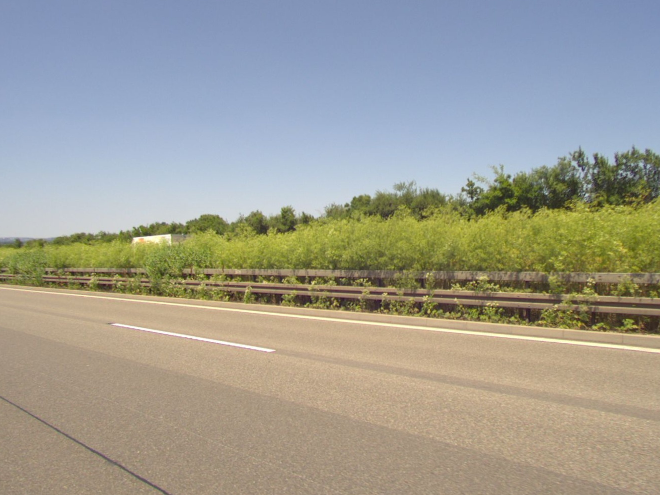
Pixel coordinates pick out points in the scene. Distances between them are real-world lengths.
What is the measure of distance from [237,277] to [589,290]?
1191 cm

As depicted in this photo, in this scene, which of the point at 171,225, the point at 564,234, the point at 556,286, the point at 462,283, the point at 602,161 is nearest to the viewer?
the point at 556,286

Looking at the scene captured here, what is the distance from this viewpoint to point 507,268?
34.8 ft

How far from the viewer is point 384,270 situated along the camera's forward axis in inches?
526

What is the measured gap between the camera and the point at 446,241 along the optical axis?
11.6 metres

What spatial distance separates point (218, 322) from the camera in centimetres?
1258

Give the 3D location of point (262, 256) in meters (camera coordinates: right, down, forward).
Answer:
(-2.18, 0.29, 16.31)

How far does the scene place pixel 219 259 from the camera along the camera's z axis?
1830cm

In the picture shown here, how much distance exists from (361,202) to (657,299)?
39.9 m

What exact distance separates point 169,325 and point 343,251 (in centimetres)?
498

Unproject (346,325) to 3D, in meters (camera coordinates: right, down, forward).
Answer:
(0.39, 1.77, 11.67)

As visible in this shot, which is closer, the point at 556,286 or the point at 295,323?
the point at 556,286

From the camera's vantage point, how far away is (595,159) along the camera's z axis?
107ft

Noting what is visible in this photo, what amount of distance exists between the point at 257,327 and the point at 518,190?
99.4ft

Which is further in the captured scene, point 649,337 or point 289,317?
point 289,317

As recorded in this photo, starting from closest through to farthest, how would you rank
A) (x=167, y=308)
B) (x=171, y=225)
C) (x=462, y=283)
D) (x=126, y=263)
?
(x=462, y=283) → (x=167, y=308) → (x=126, y=263) → (x=171, y=225)

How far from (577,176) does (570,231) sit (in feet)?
89.0

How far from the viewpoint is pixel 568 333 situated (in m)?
9.07

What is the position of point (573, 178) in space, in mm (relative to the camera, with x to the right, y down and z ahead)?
(16666, -4602, 33850)

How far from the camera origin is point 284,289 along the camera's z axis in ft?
49.7

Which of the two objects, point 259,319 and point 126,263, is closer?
point 259,319

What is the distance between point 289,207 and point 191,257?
35.6 m

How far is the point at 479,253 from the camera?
35.9ft
